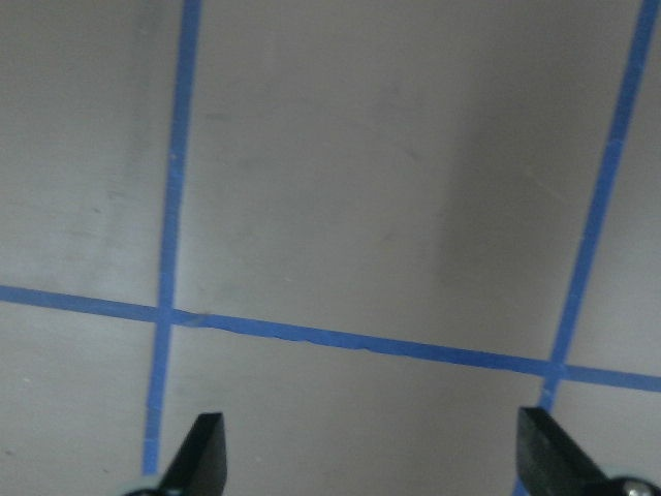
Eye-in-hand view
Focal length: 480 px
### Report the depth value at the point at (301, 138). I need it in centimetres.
26.5 cm.

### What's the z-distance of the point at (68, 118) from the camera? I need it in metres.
0.265 m.

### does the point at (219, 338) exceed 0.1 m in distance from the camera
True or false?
True.

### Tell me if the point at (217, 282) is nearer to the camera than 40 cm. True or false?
True.

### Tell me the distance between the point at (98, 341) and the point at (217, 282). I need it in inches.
3.3 in.

